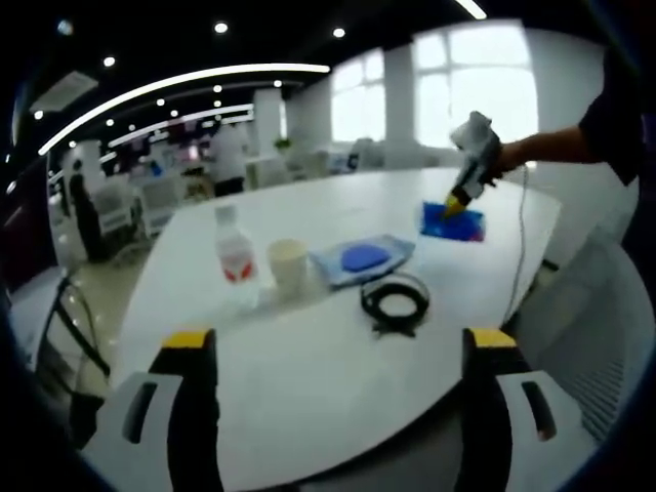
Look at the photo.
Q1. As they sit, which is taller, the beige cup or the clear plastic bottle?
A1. the clear plastic bottle

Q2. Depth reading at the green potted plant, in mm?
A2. 3540 mm

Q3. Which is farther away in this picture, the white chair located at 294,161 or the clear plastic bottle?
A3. the white chair

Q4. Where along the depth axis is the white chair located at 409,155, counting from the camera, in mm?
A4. 1851 mm

